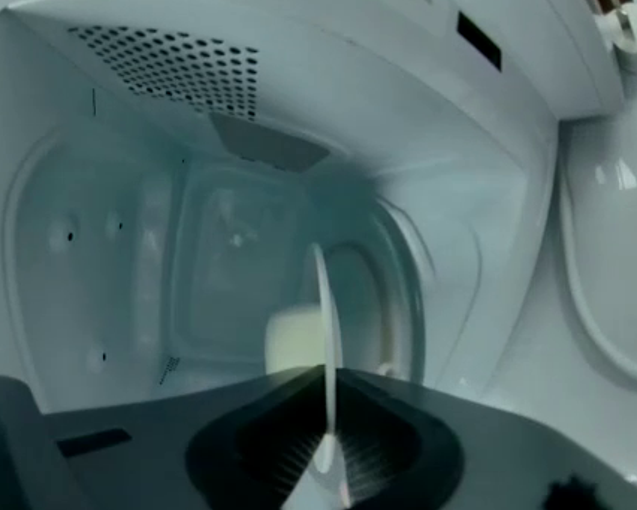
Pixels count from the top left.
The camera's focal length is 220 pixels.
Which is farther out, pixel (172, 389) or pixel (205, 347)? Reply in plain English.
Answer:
Probably pixel (205, 347).
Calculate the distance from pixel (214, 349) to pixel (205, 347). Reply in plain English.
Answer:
1.3 centimeters
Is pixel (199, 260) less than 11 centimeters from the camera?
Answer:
No
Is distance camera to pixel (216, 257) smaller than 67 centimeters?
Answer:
Yes
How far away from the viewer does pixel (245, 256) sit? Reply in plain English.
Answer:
It's 27.7 centimeters away.
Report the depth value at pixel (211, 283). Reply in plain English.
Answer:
Close to 27.4 centimeters.
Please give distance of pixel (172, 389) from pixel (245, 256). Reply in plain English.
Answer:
Just about 19.6 centimeters.
